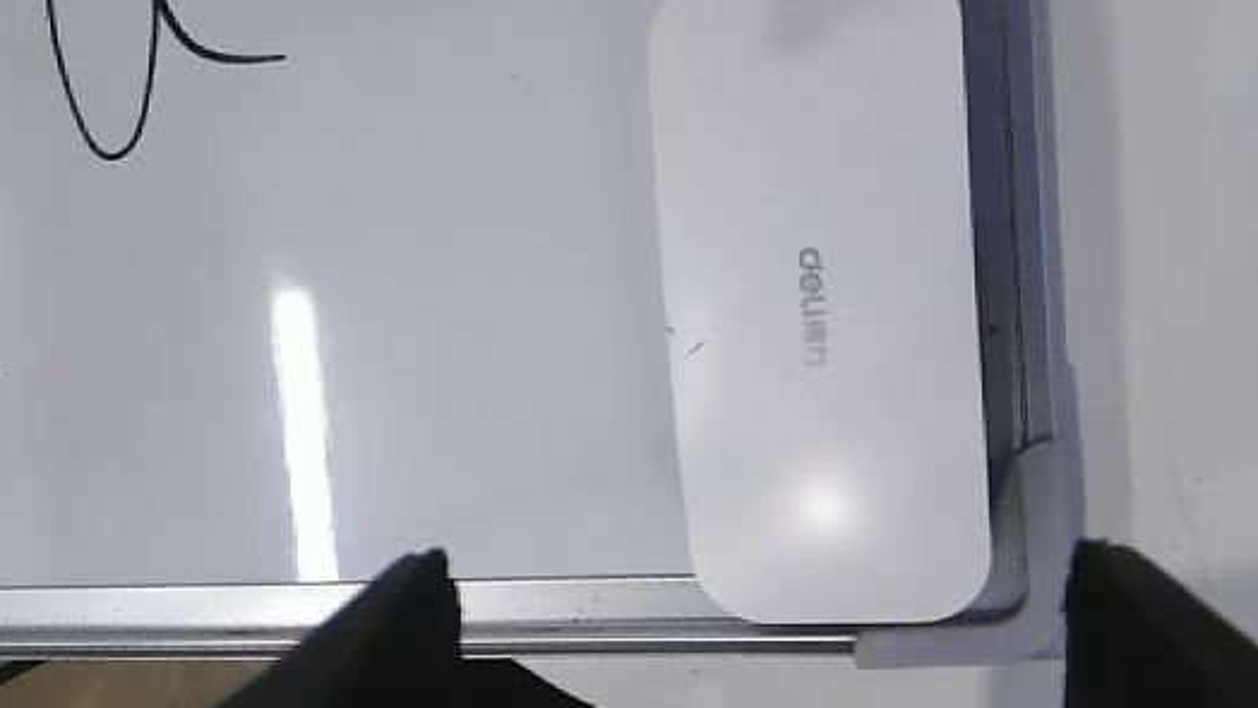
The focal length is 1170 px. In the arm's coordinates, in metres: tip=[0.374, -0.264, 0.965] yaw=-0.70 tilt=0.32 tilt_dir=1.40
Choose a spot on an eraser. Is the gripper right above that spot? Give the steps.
Eraser: pixel (819, 279)
Spot straight below the gripper: (836, 424)
Gap right in the picture ~ -0.003 m
Gap up in the picture ~ 0.028 m
Picture right, in the arm's axes = (cos(yaw), sin(yaw)) = (cos(-0.70), sin(-0.70)) = (0.765, -0.644)
Picture up, in the arm's axes = (-sin(yaw), cos(yaw)) = (0.644, 0.765)
Move = gap right * picture right + gap up * picture up = -0.003 * (0.765, -0.644) + 0.028 * (0.644, 0.765) = (0.016, 0.023) m
Target = tip + move = (0.374, -0.264) + (0.016, 0.023) = (0.390, -0.241) m
Distance to move = sqrt(0.016**2 + 0.023**2) = 0.028 m
Lined up (within 0.02 m)? 0.028 >= 0.02, so no
